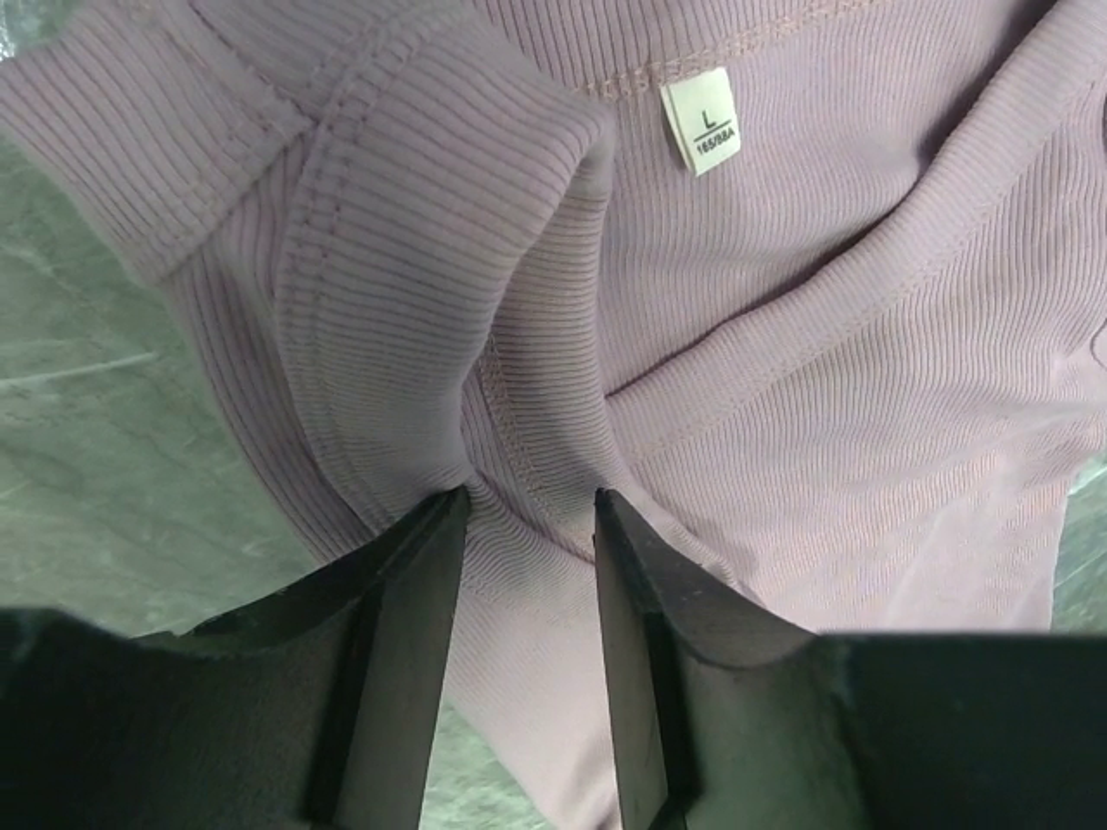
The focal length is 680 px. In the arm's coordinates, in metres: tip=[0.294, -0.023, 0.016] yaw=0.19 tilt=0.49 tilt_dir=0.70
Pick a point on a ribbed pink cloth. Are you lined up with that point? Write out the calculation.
Ribbed pink cloth: pixel (433, 242)
Going straight down, the gripper lands at: (517, 488)
Error right in the image ≈ -0.017 m
Error up in the image ≈ 0.069 m
Image right, in the arm's axes = (cos(yaw), sin(yaw)) = (cos(0.19), sin(0.19)) = (0.982, 0.189)
Image up, in the arm's axes = (-sin(yaw), cos(yaw)) = (-0.189, 0.982)
Move = error right · image right + error up · image up = -0.017 · (0.982, 0.189) + 0.069 · (-0.189, 0.982) = (-0.030, 0.065) m
Goal = tip + move = (0.294, -0.023) + (-0.030, 0.065) = (0.264, 0.042) m
Length of the move = √((-0.030)² + 0.065²) = 0.072 m
Lined up (within 0.02 m)? 0.072 ≥ 0.02, so no
